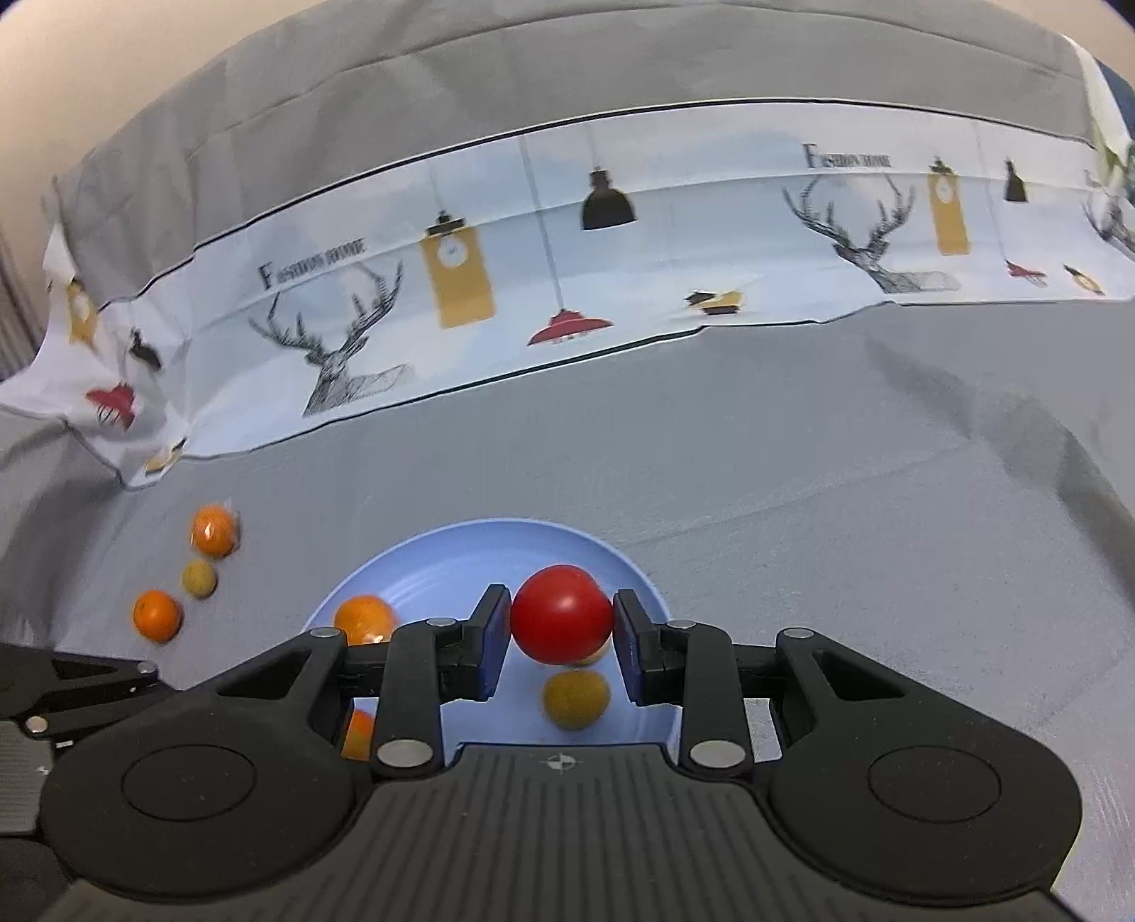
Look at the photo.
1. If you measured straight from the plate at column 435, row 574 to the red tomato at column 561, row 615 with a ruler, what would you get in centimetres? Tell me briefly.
~17.4 cm
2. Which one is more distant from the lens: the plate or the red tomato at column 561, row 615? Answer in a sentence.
The plate is further.
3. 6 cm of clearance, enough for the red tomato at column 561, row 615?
Yes.
